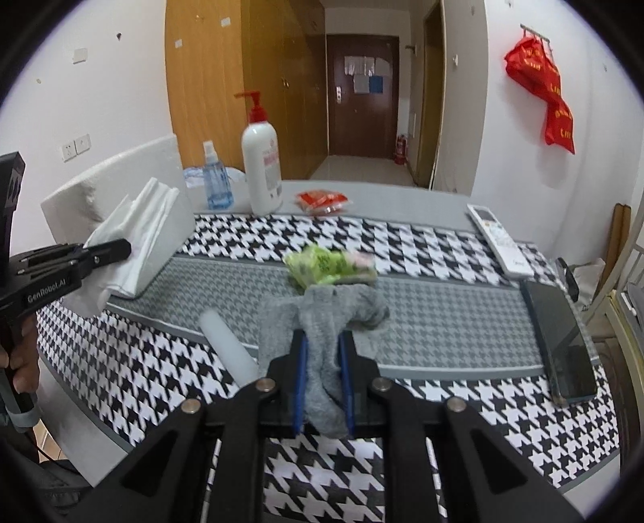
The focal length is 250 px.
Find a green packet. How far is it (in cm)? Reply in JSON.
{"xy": [316, 266], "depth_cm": 22.6}
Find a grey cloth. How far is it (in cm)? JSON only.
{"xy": [327, 309], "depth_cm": 11.9}
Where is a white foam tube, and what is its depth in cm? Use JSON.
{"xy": [233, 355], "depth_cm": 18.0}
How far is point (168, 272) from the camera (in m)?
0.278
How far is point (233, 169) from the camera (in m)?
1.339
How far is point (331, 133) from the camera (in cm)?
333.8
